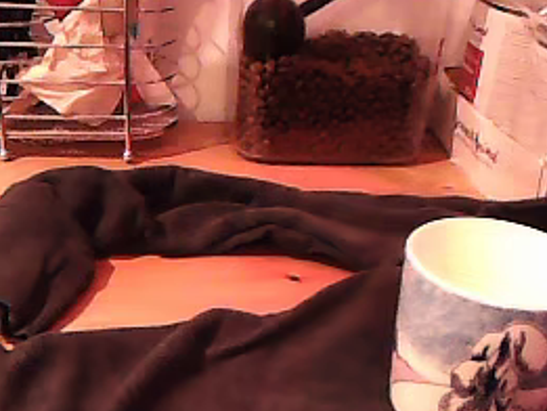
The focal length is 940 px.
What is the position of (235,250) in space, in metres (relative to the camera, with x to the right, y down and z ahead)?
(-0.022, 0.026, 0.548)

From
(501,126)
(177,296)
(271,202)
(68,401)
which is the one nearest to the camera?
(68,401)

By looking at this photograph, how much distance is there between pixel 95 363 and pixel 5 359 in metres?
0.04

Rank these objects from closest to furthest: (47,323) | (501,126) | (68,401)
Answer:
(68,401) < (47,323) < (501,126)

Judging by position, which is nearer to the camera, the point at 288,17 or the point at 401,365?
the point at 401,365

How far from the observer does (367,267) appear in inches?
21.07

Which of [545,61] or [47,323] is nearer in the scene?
[47,323]

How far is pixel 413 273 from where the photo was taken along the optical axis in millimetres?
374

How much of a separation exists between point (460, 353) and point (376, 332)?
3.63 inches

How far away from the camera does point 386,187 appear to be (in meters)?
0.67

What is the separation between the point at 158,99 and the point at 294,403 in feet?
1.08

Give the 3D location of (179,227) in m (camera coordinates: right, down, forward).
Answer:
(-0.054, 0.013, 0.542)

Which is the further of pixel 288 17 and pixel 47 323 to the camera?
pixel 288 17

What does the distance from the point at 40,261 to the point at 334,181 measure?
0.851ft

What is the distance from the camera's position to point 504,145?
0.65 meters

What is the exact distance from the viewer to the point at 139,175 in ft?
1.76

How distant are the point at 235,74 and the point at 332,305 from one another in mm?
307

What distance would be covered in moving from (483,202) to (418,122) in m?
0.14

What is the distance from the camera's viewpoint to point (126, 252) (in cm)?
52.4

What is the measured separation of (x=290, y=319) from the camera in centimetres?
45.1

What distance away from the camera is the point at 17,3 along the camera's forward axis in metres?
0.65

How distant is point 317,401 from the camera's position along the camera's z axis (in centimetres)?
40.7

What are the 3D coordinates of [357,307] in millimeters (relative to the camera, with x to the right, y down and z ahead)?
(42, 51, 469)
